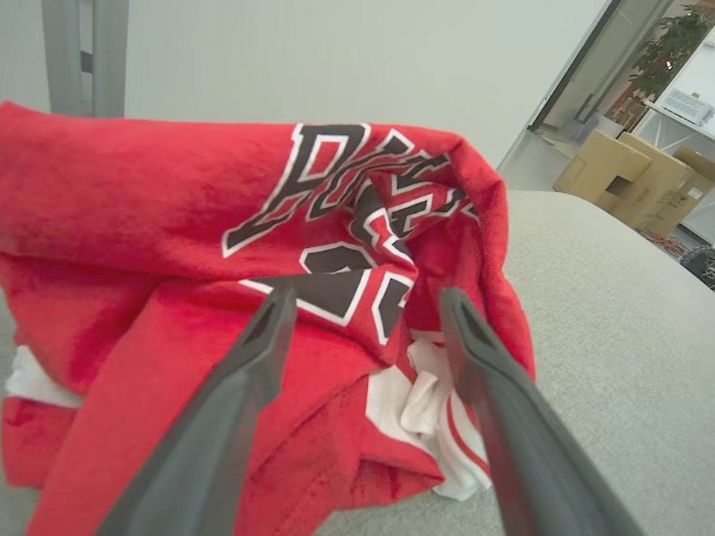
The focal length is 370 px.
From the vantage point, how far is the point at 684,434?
0.277m

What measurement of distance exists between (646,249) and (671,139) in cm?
277.5

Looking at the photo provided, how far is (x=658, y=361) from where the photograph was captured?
35.7cm

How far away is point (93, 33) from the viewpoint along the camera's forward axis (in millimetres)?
437

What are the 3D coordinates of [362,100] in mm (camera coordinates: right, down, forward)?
(8, -307, 695)

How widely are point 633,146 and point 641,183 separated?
253mm

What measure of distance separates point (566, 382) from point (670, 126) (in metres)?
3.431

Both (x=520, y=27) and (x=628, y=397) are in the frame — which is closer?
(x=628, y=397)

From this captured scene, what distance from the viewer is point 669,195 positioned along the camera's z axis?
2058 mm

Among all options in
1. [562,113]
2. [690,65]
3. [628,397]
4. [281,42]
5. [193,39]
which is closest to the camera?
[628,397]

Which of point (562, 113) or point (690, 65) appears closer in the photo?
point (690, 65)

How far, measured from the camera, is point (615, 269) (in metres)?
0.533

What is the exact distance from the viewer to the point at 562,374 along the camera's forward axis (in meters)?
0.275

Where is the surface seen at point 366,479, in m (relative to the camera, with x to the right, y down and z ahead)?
(0.004, 0.094, 0.156)

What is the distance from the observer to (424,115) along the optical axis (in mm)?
804

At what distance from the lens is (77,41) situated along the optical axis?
0.434 meters

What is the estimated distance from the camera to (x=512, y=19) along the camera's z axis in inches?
29.53

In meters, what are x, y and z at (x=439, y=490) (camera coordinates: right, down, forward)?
(0.038, 0.104, 0.164)

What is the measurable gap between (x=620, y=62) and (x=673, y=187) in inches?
97.05

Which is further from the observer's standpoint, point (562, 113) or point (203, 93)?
point (562, 113)

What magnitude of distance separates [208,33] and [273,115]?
14.9 cm

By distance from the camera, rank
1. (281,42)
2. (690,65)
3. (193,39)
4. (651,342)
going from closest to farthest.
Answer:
(651,342) → (193,39) → (281,42) → (690,65)

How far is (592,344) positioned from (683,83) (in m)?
3.481
